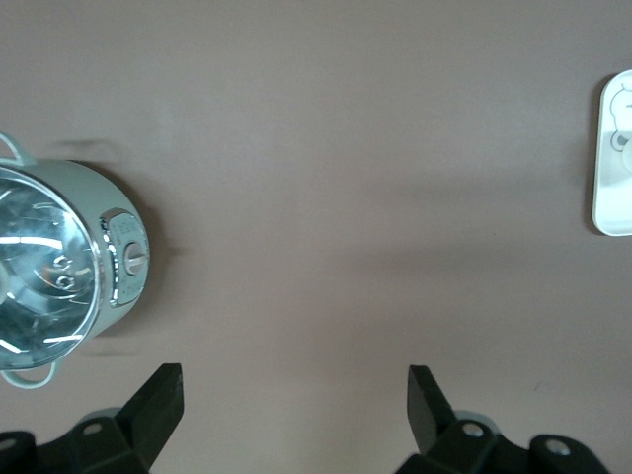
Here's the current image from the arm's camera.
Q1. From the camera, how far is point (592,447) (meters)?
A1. 0.613m

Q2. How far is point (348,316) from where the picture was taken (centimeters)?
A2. 57.2cm

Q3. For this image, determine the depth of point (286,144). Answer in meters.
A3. 0.525m

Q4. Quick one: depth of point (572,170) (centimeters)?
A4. 53.0cm

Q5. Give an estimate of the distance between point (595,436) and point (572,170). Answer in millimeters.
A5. 430mm

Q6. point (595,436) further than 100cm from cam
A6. no

